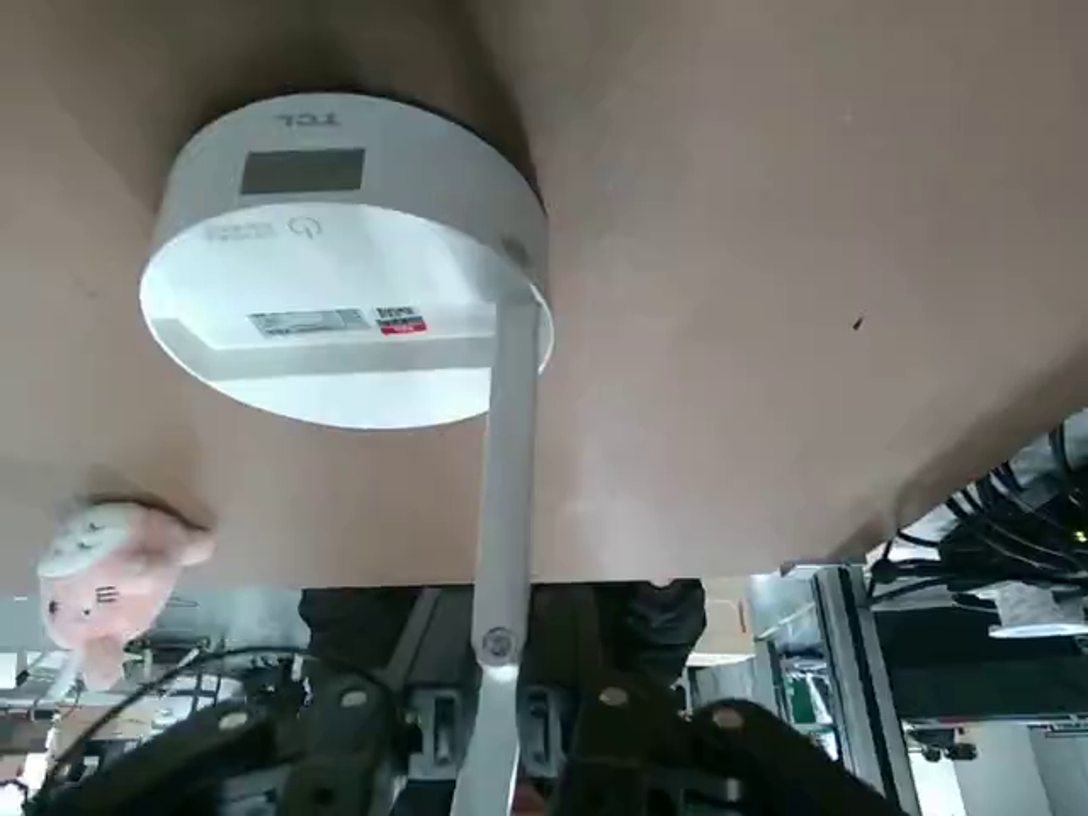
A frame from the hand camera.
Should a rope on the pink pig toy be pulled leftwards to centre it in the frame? No.
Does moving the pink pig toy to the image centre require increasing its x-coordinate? Yes.
